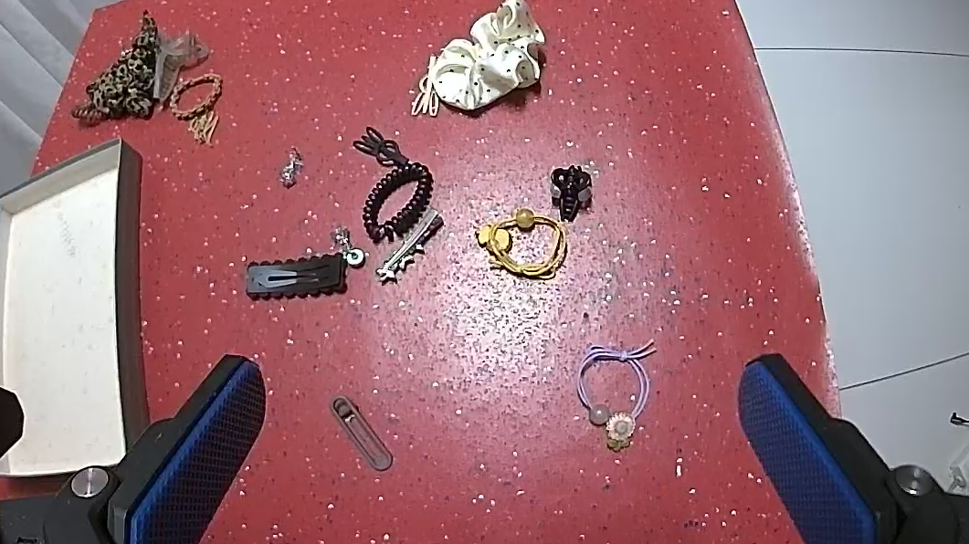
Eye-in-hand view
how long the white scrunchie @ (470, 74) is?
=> 11.6 centimeters.
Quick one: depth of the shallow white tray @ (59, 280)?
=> 40.8 centimeters.
